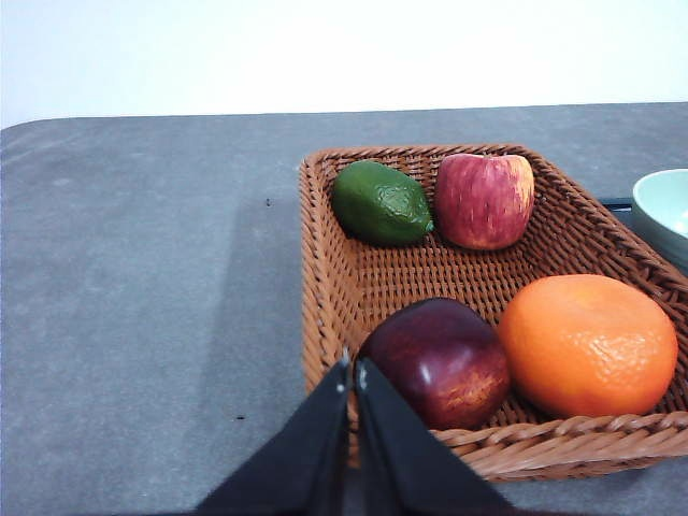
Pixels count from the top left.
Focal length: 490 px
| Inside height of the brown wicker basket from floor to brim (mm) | 56 millimeters |
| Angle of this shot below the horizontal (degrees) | 33 deg |
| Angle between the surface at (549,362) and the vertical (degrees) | 25 deg |
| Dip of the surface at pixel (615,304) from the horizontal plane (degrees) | 3 deg |
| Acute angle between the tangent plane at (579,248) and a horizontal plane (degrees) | 63 deg |
